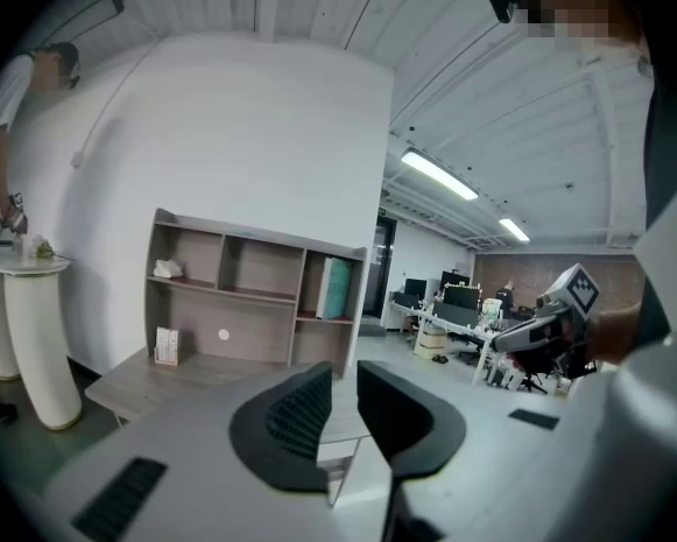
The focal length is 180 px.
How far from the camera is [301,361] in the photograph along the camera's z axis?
80.5 centimetres

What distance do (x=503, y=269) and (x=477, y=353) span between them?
2858 mm

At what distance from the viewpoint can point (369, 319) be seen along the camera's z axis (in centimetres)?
377.7

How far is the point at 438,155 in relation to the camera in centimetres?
187.8

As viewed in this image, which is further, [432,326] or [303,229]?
[432,326]

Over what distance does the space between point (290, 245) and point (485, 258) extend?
6049 millimetres

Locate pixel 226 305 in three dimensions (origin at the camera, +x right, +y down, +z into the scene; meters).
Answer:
(-0.498, 0.152, 0.698)

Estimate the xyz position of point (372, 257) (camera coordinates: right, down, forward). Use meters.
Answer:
(0.734, -0.307, 3.760)

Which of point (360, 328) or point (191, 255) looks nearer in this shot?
point (191, 255)

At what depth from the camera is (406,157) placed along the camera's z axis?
1.54 meters

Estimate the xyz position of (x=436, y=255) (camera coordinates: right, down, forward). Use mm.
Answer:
(2593, -418, 4278)

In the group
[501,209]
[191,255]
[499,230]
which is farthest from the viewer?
[499,230]

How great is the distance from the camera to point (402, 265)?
3949 mm

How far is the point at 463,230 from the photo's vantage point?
3871 millimetres

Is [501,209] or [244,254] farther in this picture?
[501,209]

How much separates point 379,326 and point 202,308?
3.52 m

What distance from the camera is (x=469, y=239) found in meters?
4.16

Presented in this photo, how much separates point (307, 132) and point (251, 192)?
43.3 cm

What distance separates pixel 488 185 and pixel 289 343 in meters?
3.36

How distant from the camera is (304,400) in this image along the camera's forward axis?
0.237 ft

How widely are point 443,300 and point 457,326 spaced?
561 millimetres

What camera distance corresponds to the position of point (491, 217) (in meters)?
2.85

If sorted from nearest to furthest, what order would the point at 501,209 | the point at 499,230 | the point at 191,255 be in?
the point at 191,255
the point at 501,209
the point at 499,230
